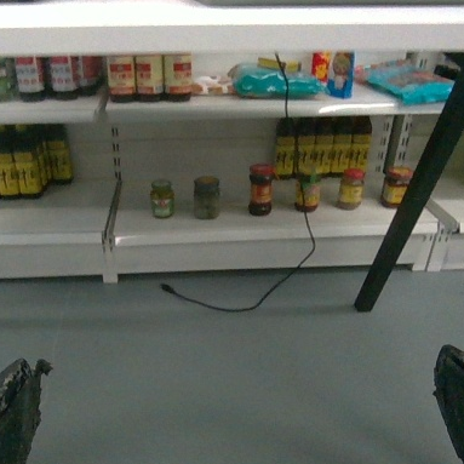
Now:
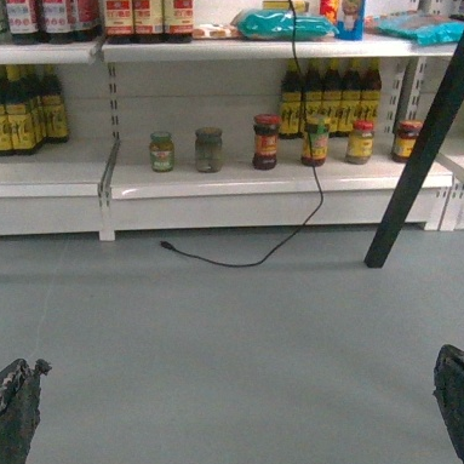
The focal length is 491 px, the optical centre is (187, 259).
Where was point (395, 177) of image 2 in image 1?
[385, 224]
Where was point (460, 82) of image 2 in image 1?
[439, 156]
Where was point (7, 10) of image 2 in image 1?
[16, 71]
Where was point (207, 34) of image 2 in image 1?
[205, 90]
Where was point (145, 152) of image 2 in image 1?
[147, 197]
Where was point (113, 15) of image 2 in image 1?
[116, 77]
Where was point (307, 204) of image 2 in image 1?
[300, 249]
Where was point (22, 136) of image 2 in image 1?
[28, 181]
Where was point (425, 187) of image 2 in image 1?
[414, 233]
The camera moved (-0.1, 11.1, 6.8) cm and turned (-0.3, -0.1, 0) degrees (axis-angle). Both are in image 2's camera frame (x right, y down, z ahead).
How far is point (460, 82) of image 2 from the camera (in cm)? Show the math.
Match in image 1: (439, 156)
Lens distortion: small
Corrected for the turn = (439, 156) rotated by (0.3, 0.1, 0) degrees = (440, 153)
Shift in y = 153 − 82 = 71 px
Pixels from centre = 153 − 259 = -106 px
Depth = (focal length × move down − pixels from centre × move ahead) / shift = (491 × 11.1 − (-106) × 6.8) / 71 = (5450.1 − (-720.8)) / 71 = 6170.9 / 71 = 86.9 cm
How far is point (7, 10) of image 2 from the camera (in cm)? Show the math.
Match in image 1: (16, 71)
Lens distortion: small
Corrected for the turn = (16, 71) rotated by (0.3, 0.1, 0) degrees = (17, 68)
Shift in y = 68 − 10 = 58 px
Pixels from centre = 68 − 259 = -191 px
Depth = (focal length × move down − pixels from centre × move ahead) / shift = (491 × 11.1 − (-191) × 6.8) / 58 = (5450.1 − (-1298.8)) / 58 = 6748.9 / 58 = 116.4 cm
